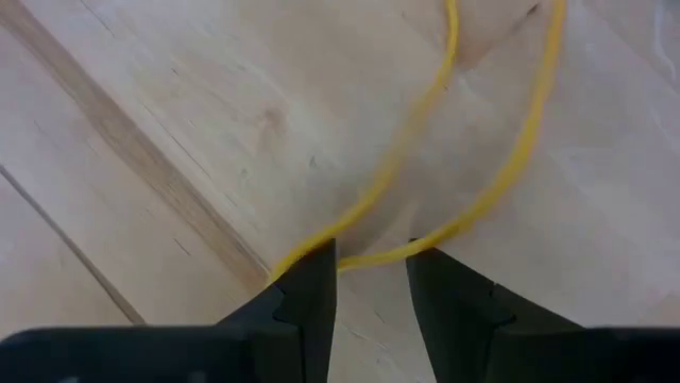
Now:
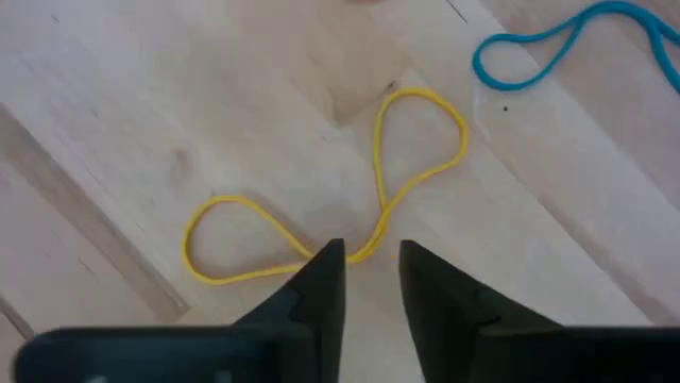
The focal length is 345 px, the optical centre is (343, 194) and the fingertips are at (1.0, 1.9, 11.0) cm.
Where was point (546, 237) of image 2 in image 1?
out of view
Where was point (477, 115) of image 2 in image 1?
[659, 40]
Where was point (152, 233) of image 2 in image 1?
[247, 207]
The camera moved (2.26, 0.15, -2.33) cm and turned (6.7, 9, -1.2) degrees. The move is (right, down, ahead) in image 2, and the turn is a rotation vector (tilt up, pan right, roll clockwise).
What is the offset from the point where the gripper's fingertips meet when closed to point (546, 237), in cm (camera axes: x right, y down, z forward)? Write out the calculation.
In image 1: out of view, so can't triangulate
Estimated depth ~ 14.5 cm
Right of the camera = (x - centre x) * depth / focal length = (546 - 343) * 14.5 / 345 = 8.5 cm
Down from the camera = (y - centre y) * depth / focal length = (237 - 194) * 14.5 / 345 = 1.8 cm
From the fingertips = (right, down, depth) - fingertips = (8.5, 1.8, 14.5) - (1.0, 1.9, 11.0) = (7.5, -0.1, 3.5) cm
If I closed now, would that point be between the fingertips? no
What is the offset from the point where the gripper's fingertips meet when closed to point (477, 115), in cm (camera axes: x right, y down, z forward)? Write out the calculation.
In image 1: (659, 40)
Lens distortion: small
Without the rotation = (659, 40) rotated by (-6.7, -9, 1.2) degrees = (564, 106)
Shift in x = 564 - 477 = 87 px
Pixels from centre = 564 - 343 = 221 px
Depth = (focal length * move right - pixels from centre * move ahead) / shift = (345 * 2.26 - 221 * (-2.33)) / 87 = (779.7 - (-514.93)) / 87 = 1294.63 / 87 = 14.9 cm
Right of the camera = (x - centre x) * depth / focal length = (477 - 343) * 14.9 / 345 = 5.8 cm
Down from the camera = (y - centre y) * depth / focal length = (115 - 194) * 14.9 / 345 = -3.4 cm
From the fingertips = (right, down, depth) - fingertips = (5.8, -3.4, 14.9) - (1.0, 1.9, 11.0) = (4.8, -5.3, 3.9) cm
If I closed now, would that point be between the fingertips? no
